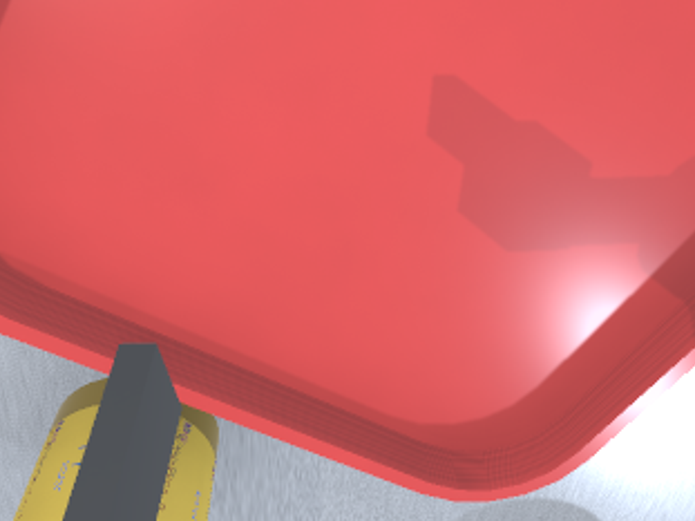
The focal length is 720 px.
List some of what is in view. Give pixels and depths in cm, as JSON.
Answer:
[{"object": "tray", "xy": [423, 59], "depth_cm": 22.5}]

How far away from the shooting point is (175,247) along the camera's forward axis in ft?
0.858

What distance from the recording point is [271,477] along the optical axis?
0.338 metres

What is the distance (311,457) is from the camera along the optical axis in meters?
0.331

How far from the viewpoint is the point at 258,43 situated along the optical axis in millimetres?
221
